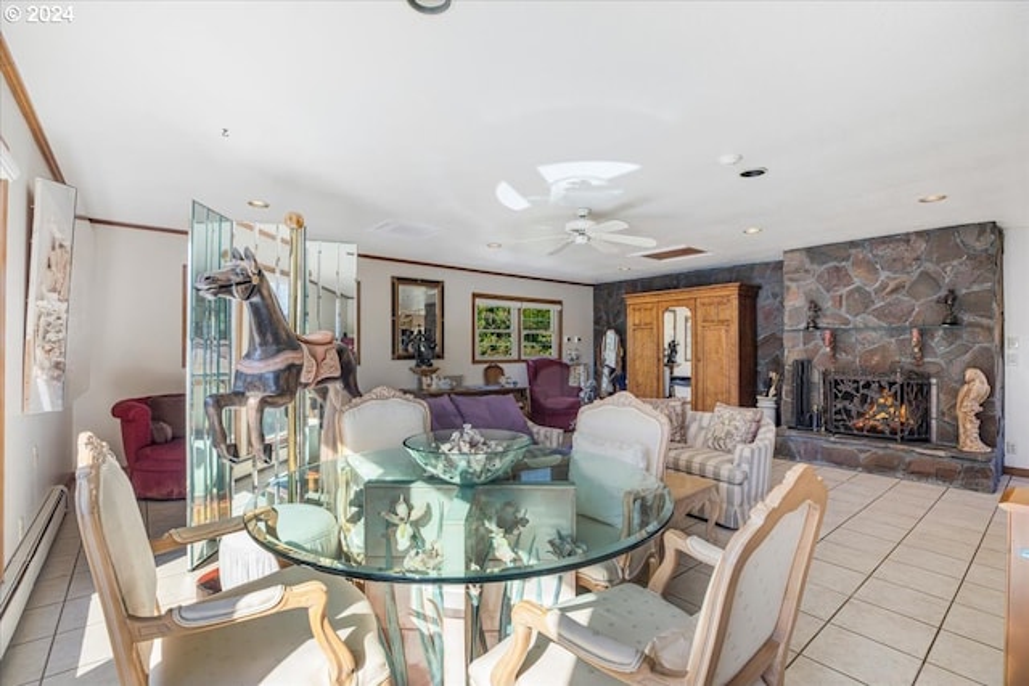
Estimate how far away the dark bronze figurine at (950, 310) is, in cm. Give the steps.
Endpoints: (947, 289), (950, 326)
True size ≈ 36.5 cm
Size in the image = sqrt((950 - 947)^2 + (326 - 289)^2) = 37 px
Focal length ≈ 470 px
Depth = focal length * true size / size in the image = 470 * 36.5 / 37 = 463.6 cm
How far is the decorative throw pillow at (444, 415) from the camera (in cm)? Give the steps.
Endpoints: (441, 395), (448, 429)
True size ≈ 28.3 cm
Size in the image = sqrt((448 - 441)^2 + (429 - 395)^2) = 35 px
Depth = focal length * true size / size in the image = 470 * 28.3 / 35 = 380.0 cm
